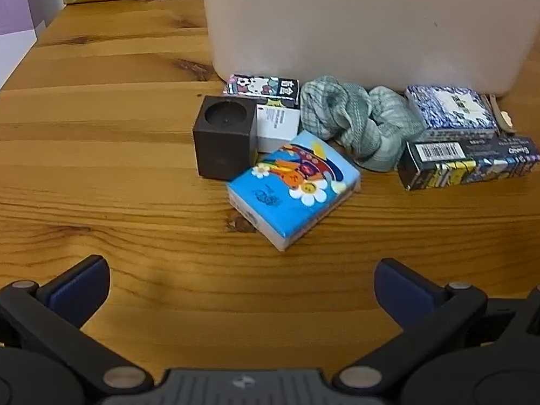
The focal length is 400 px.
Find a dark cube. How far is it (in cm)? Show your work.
Location: (224, 144)
Edges: (219, 180), (232, 95)
Size in pixels = √((232 - 219)² + (180 - 95)²) = 86 px
Actual size ≈ 5.3 cm
Distance = focal length · actual size / size in pixels = 400 · 5.3 / 86 = 24.7 cm
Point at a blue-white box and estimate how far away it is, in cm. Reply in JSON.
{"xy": [451, 109], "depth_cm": 26.9}
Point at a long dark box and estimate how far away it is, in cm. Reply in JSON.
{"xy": [470, 163], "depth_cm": 23.2}
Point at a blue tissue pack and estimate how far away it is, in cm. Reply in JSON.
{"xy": [294, 190], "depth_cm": 22.1}
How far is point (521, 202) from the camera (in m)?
0.234
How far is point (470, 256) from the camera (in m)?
0.209
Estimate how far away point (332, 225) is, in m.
0.230
